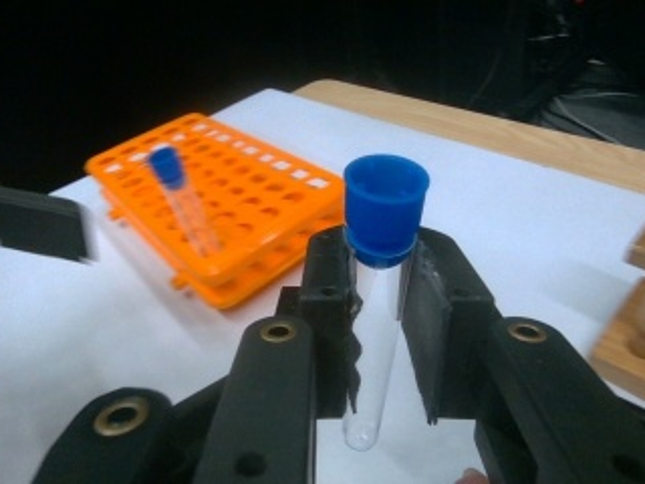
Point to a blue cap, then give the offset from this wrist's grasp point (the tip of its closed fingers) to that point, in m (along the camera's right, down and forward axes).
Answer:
(385, 206), offset (-0.001, -0.012, -0.040)

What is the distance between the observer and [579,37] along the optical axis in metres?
1.672

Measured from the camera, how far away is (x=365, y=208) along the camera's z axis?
7.4 cm

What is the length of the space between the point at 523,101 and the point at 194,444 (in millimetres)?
1760

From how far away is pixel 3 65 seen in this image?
2.451 feet

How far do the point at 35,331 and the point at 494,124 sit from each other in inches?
18.30

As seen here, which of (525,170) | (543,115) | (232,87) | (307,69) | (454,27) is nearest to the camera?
(525,170)

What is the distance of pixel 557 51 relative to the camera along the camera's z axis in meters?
1.629

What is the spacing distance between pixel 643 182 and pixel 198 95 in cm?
105.0

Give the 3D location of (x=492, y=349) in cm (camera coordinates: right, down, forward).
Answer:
(2.7, 1.7, 6.8)

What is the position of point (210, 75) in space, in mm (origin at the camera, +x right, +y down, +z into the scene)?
(-296, -442, 1169)

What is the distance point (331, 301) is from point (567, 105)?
6.380 feet

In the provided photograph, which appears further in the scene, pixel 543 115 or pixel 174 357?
pixel 543 115

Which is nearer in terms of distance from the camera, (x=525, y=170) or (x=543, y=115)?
(x=525, y=170)

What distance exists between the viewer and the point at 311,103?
1.800ft

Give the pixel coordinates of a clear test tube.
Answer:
(375, 313)

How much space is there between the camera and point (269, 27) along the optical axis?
1296 millimetres

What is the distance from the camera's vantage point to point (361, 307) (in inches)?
3.42

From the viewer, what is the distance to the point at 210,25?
1123 millimetres
